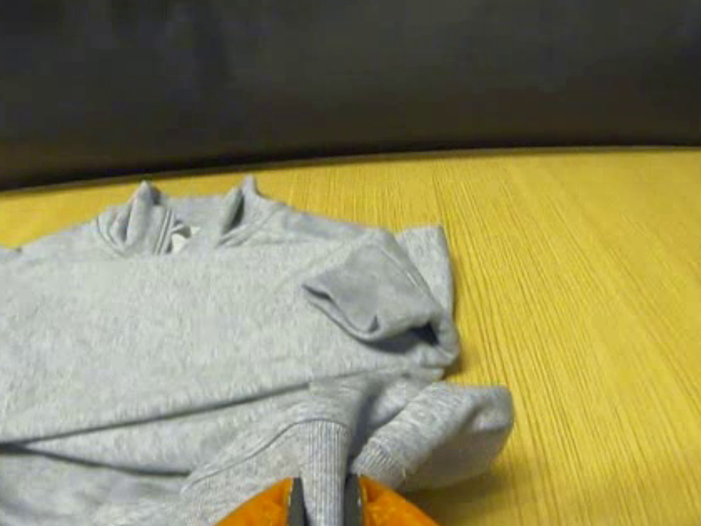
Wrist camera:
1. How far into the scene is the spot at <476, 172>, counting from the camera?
50.1 cm
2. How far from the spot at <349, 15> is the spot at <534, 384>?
40.3 cm
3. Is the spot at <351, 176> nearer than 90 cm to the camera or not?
yep
